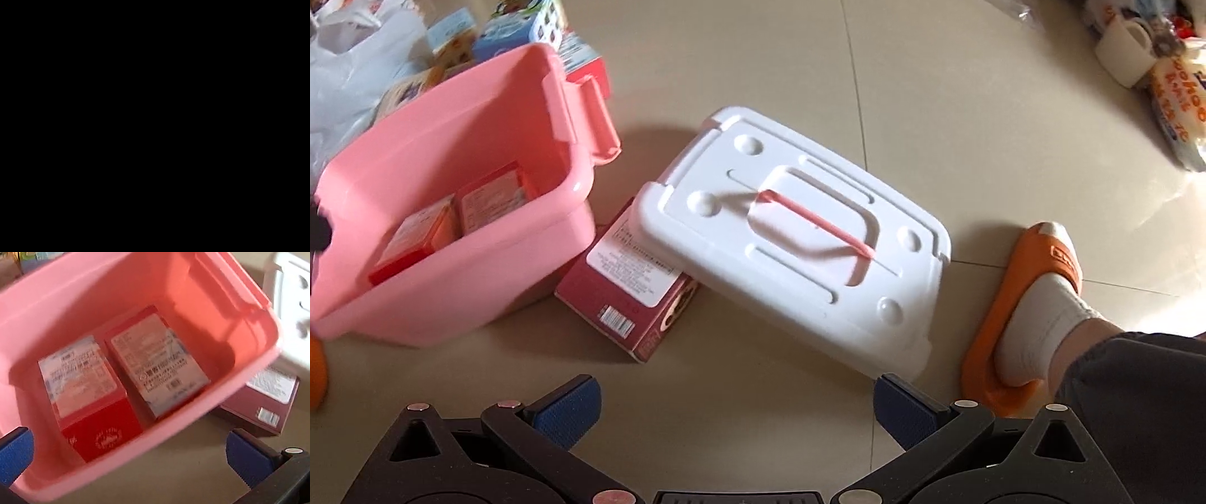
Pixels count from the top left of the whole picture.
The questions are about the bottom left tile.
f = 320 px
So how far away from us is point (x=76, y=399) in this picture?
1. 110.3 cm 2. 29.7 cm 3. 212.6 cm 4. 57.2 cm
2
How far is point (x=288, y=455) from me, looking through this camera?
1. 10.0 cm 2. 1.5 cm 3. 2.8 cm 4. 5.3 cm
1
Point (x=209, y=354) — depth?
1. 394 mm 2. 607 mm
1
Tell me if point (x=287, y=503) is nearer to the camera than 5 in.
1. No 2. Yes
2
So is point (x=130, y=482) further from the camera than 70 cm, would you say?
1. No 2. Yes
1
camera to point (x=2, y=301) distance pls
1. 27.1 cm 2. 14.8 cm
1
